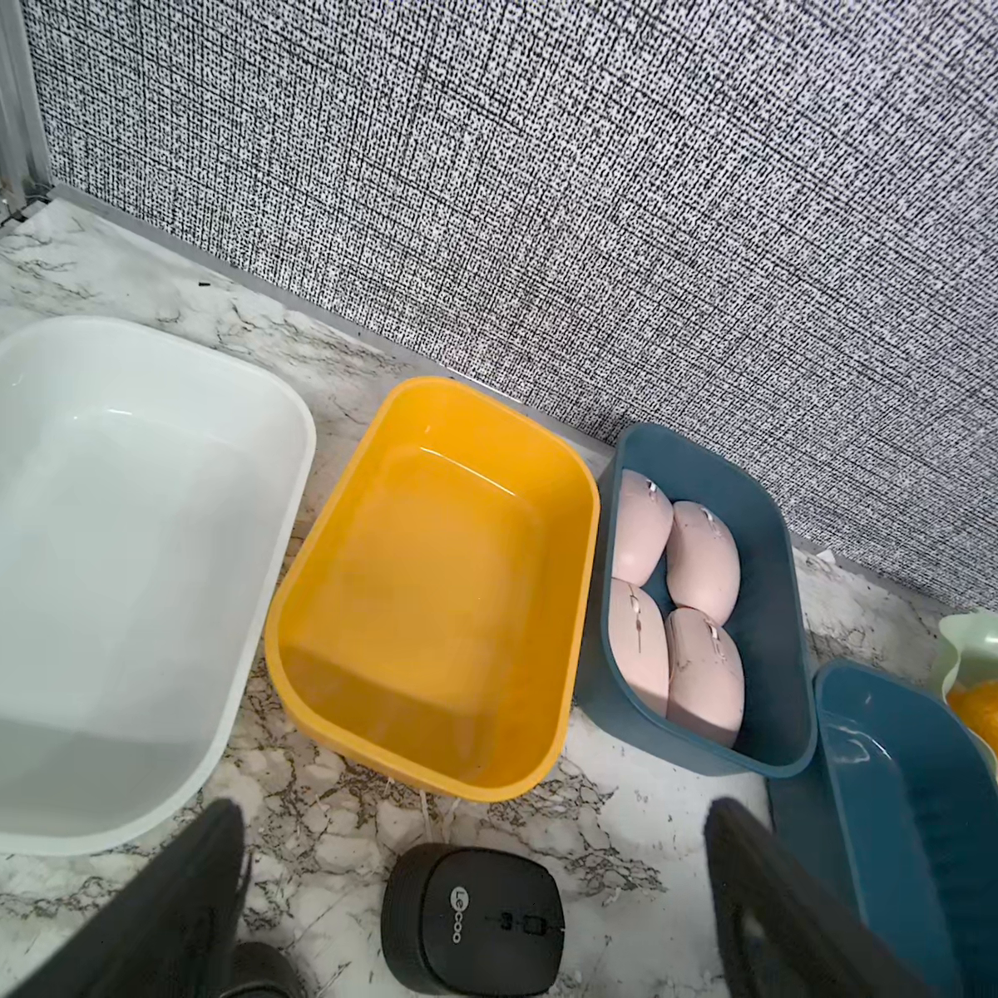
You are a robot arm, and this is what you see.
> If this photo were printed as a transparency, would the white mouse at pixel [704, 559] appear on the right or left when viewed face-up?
Right
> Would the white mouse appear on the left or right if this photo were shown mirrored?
Left
